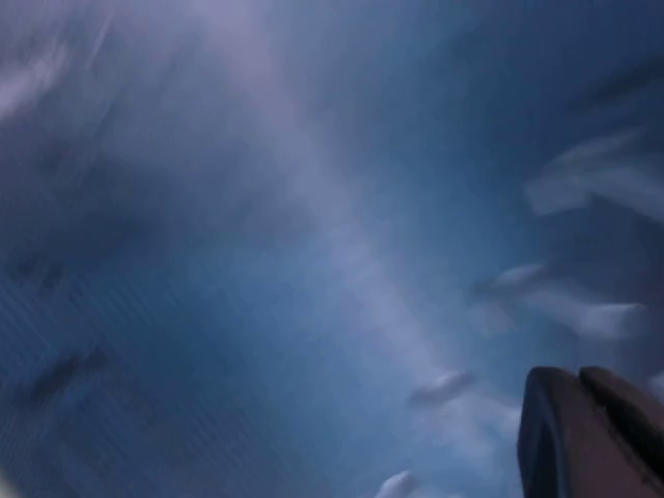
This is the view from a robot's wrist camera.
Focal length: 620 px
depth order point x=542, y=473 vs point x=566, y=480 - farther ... Point x=542, y=473
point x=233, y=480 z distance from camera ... 21.9 centimeters
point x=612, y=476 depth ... 7.6 centimeters
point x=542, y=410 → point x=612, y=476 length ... 2.5 centimeters
